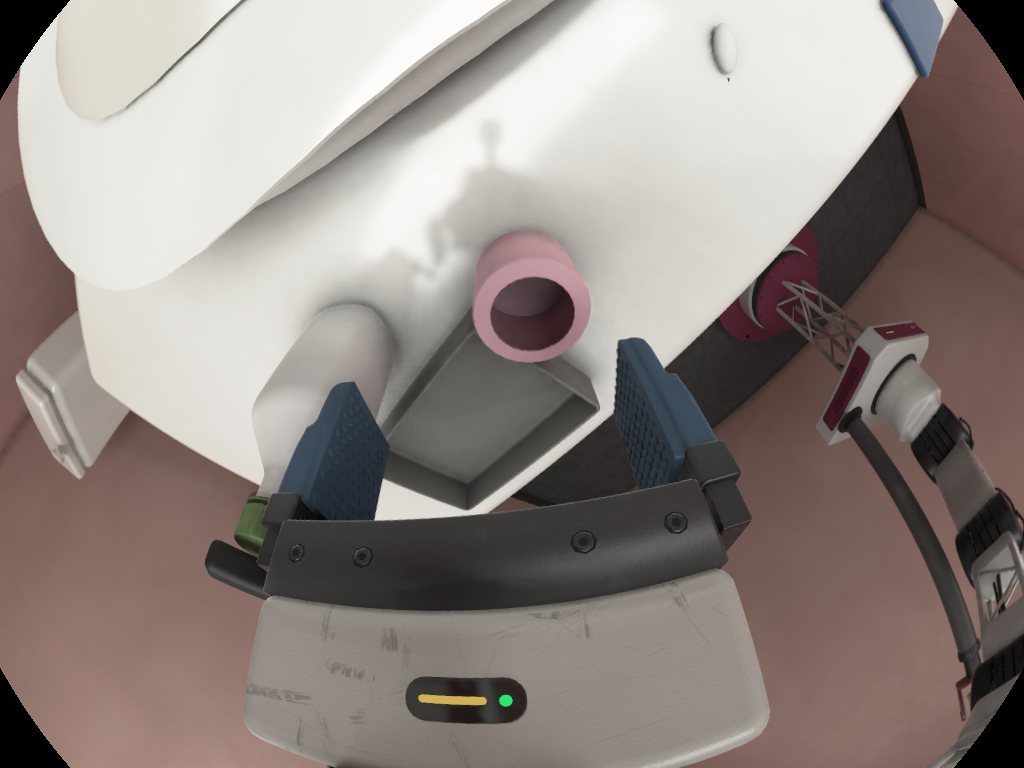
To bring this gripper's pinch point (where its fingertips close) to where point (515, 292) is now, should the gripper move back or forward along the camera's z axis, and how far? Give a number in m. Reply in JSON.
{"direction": "forward", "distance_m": 0.087}

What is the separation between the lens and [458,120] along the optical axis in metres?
0.15

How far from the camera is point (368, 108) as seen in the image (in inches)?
4.26

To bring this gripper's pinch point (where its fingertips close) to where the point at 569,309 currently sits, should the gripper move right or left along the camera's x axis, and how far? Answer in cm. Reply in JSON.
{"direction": "right", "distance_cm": 4.2}

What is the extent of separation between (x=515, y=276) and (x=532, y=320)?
67 millimetres

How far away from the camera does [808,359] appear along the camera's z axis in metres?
1.28

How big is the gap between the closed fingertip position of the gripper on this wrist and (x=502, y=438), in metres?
0.18

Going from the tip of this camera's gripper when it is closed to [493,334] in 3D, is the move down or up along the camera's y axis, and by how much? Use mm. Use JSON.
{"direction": "up", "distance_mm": 31}

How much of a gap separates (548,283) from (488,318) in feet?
0.21

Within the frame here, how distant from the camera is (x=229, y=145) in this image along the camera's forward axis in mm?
70

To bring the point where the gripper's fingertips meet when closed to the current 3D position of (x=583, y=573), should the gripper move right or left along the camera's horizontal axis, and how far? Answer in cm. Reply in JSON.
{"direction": "right", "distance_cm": 2.1}

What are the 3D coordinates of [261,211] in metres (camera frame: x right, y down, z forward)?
(-0.160, -0.110, 0.166)

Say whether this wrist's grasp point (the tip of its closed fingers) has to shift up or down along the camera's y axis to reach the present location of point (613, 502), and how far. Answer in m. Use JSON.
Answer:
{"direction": "down", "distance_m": 0.017}

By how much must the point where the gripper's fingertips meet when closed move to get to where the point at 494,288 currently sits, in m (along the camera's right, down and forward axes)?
(0.000, -0.050, 0.030)

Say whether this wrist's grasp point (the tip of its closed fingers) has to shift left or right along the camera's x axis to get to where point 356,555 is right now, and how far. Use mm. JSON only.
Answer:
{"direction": "left", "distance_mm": 23}

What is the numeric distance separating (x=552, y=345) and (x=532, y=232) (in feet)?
0.22

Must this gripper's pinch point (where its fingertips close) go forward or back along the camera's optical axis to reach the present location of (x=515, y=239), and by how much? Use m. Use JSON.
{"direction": "forward", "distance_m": 0.047}

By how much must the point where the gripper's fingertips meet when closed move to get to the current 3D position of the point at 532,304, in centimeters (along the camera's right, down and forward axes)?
(2.2, -5.7, 9.3)

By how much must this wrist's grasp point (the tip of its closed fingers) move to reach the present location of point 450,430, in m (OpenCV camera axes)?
(-0.044, 0.033, 0.162)

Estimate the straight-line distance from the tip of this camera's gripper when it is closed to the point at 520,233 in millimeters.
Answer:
107
